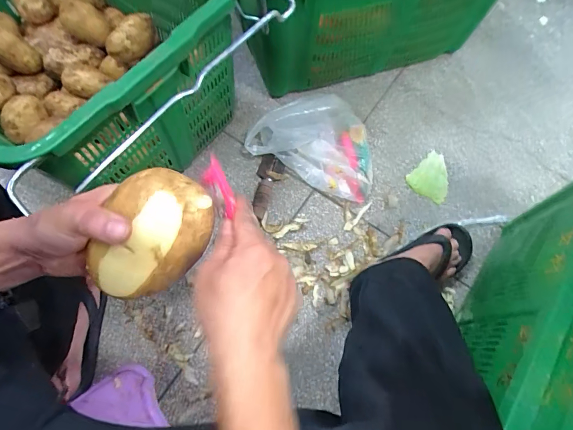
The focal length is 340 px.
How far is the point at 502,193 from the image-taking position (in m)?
0.842

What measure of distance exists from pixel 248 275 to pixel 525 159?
900 millimetres

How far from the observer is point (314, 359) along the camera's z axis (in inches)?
27.46

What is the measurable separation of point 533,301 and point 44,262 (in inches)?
22.68

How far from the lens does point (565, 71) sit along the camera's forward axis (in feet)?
3.368

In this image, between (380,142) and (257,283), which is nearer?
(257,283)

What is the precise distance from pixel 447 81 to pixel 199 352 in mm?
975

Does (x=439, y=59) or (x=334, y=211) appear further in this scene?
(x=439, y=59)

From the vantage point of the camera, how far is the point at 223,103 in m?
0.774

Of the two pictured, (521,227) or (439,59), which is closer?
(521,227)

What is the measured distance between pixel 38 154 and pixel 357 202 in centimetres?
60.8

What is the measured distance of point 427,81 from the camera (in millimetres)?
977

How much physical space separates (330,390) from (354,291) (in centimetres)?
20.7

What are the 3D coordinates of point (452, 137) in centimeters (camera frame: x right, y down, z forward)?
(43.0, -20.1, 88.9)

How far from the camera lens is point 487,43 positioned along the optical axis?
1.002 metres

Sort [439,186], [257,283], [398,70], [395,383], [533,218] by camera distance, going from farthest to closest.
[398,70]
[439,186]
[533,218]
[395,383]
[257,283]

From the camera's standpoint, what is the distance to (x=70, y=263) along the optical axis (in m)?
0.317

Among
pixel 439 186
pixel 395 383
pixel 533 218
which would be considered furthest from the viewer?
pixel 439 186

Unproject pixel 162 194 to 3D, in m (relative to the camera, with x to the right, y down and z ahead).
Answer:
(-0.102, -0.017, 0.283)

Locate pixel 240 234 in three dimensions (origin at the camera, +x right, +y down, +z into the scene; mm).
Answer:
(-41, 17, 305)

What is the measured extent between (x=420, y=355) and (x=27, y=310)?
1.365 feet

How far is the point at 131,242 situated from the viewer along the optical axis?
0.284 m

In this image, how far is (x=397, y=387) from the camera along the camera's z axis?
365mm
